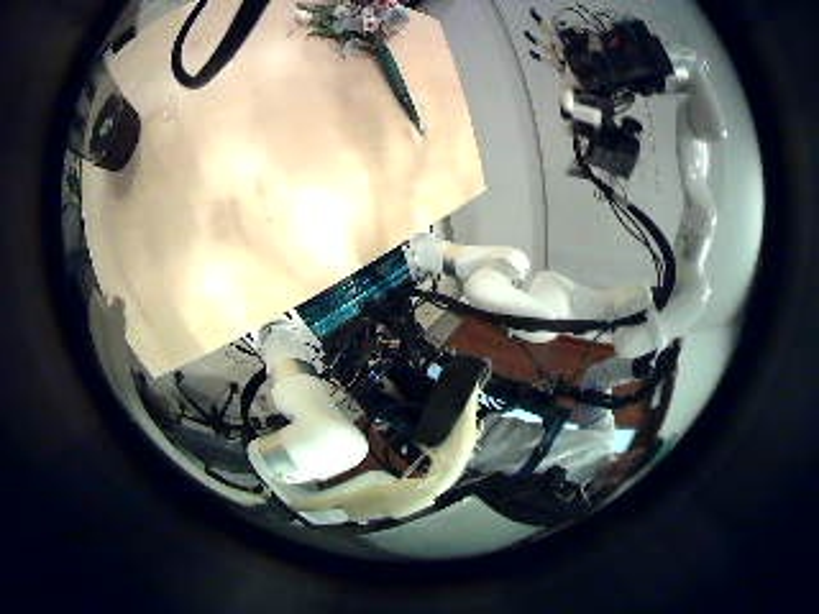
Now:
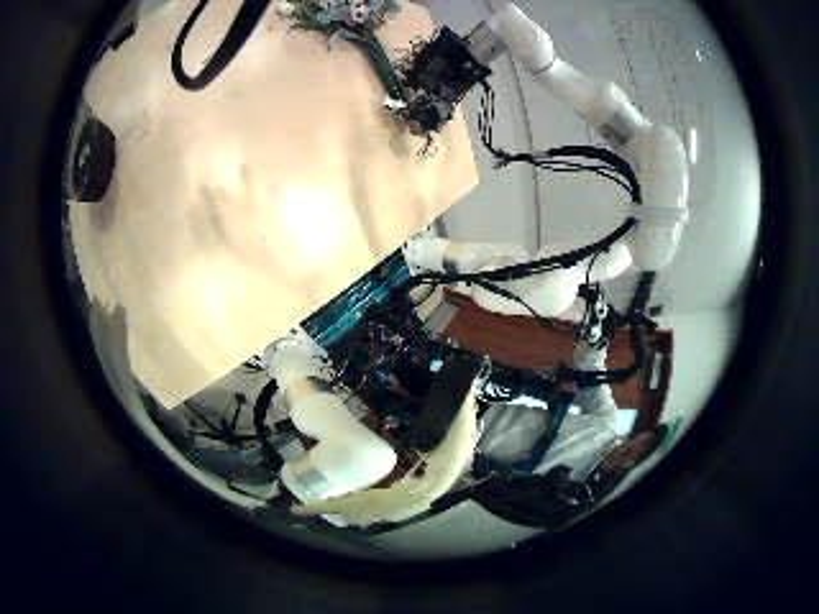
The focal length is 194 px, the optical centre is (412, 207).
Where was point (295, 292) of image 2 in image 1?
[293, 277]
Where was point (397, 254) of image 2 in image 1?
[398, 251]
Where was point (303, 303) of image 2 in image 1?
[300, 287]
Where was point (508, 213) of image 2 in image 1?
[515, 225]
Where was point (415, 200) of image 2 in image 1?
[418, 202]
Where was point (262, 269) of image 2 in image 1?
[266, 251]
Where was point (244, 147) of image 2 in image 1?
[261, 139]
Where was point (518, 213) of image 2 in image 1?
[525, 225]
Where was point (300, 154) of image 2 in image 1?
[311, 150]
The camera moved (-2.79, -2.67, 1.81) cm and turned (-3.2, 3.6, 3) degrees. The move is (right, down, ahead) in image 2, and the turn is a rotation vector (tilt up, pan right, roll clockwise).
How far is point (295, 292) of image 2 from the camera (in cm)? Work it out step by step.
In image 1: (293, 277)
Lens distortion: too large to triangulate
Depth ~ 30.2 cm
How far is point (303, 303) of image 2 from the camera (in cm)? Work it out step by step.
In image 1: (300, 287)
Lens distortion: too large to triangulate
Depth ~ 31.1 cm
